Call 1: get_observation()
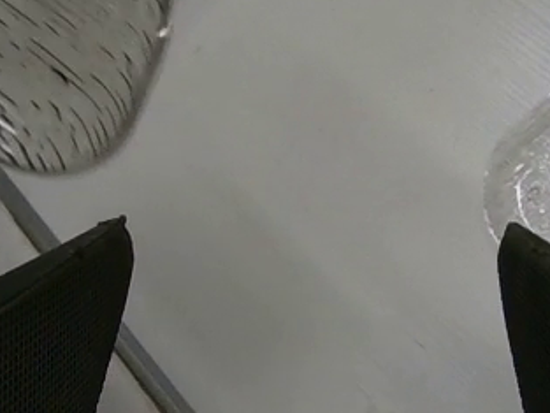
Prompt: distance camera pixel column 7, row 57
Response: about 10.5 inches

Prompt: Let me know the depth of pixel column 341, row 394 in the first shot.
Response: about 19.1 inches

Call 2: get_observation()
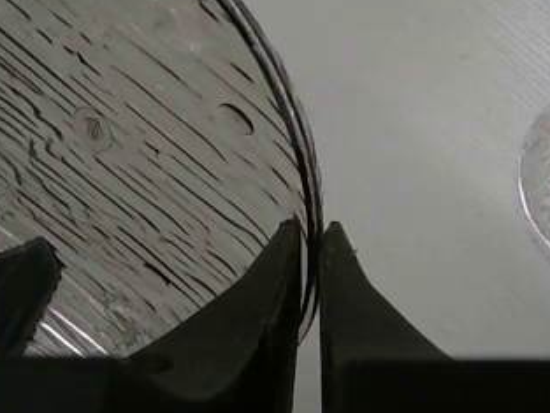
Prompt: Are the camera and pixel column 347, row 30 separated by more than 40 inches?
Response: no

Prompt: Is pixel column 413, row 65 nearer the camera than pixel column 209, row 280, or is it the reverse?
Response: pixel column 209, row 280

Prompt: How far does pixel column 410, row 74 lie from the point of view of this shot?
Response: about 18.0 inches

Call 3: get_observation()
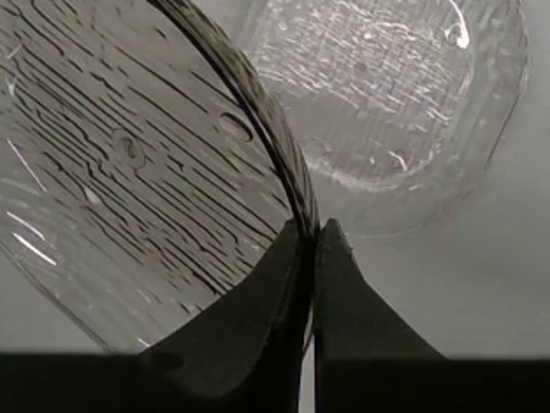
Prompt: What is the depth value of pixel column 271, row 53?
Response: about 12.8 inches

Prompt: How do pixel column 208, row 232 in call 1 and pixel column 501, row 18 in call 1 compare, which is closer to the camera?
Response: pixel column 501, row 18 in call 1

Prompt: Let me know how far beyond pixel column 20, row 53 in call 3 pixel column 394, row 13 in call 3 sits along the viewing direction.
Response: about 4.7 inches

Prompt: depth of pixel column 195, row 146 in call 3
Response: about 6.9 inches

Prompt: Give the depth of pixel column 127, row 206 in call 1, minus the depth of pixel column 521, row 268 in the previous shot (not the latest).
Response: 6.7 inches

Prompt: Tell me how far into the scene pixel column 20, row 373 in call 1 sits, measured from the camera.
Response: about 4.1 inches

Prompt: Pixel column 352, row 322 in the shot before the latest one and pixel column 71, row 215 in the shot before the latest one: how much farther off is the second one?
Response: about 4.5 inches

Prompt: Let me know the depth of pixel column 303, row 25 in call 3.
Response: about 12.5 inches

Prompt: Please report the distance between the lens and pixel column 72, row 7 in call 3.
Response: about 6.7 inches

